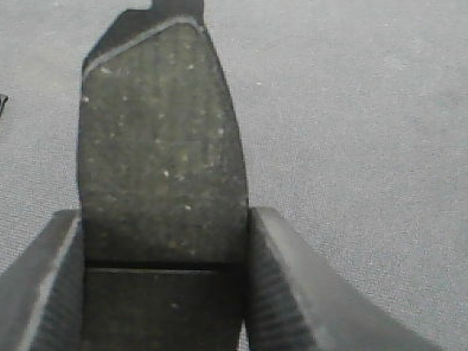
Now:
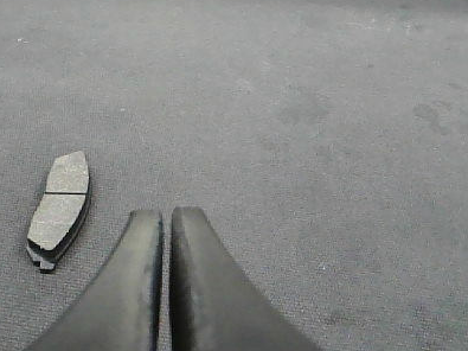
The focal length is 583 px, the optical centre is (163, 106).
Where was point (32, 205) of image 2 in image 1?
hidden
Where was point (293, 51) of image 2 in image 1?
[450, 29]
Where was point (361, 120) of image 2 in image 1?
out of view
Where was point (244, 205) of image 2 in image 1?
[394, 192]
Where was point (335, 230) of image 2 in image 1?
out of view
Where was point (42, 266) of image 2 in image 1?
hidden
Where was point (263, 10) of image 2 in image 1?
out of view
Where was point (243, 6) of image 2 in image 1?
out of view
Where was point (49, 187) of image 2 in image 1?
hidden
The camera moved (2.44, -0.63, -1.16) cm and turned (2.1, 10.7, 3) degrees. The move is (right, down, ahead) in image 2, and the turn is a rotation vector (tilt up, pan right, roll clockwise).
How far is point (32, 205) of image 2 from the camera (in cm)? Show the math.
Same point in image 1: hidden, so can't triangulate
Estimated depth ≈ 44.6 cm
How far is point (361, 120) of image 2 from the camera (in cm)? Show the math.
Same point in image 1: out of view, so can't triangulate
Estimated depth ≈ 52.3 cm
